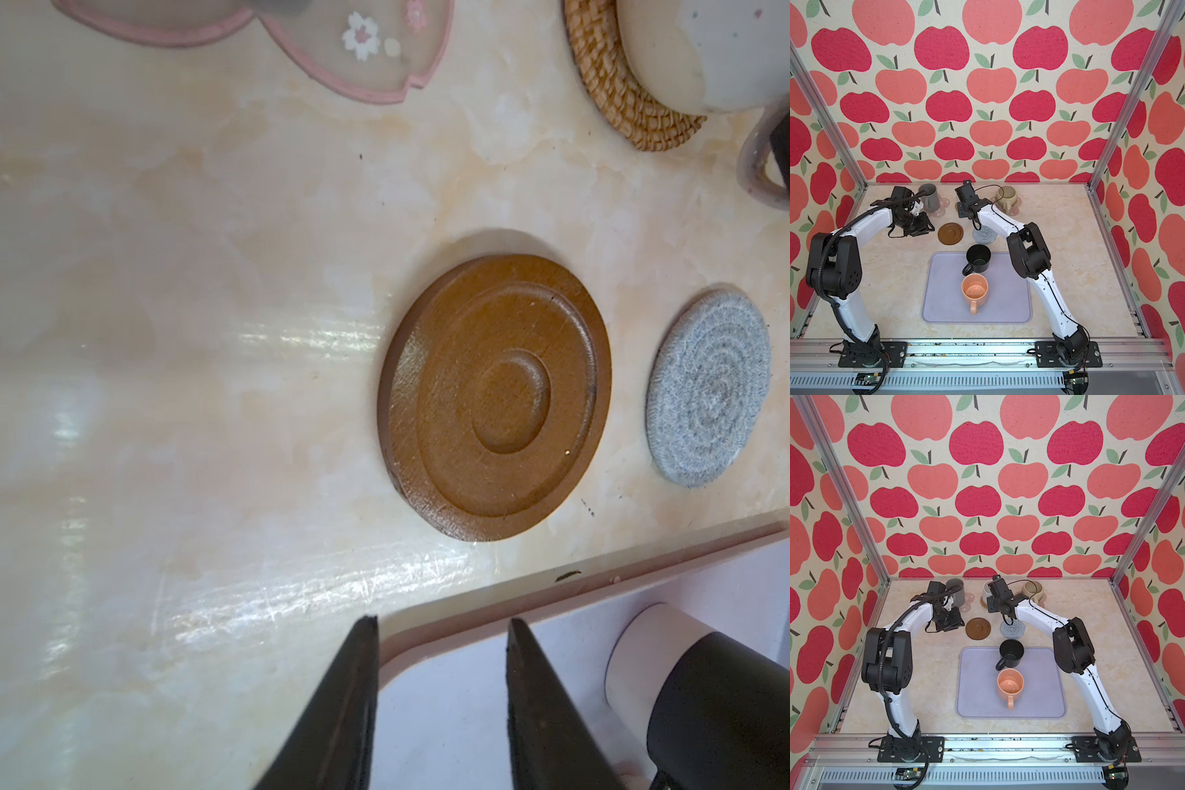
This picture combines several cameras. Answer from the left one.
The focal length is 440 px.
Relative to the gripper, how far over to the left or right is the tan woven coaster at 631,89 (cm)? No need to be exact. Count right as positive.
8
How much more must the gripper move forward for its fingers to be level with the tan woven coaster at 631,89 (cm)? No need to be exact.
15
If I want the jaws centered on the tan woven coaster at 631,89 vertically in the wrist view, how far up or down do I go (cm)? No need to be exact. Positive means up.
11
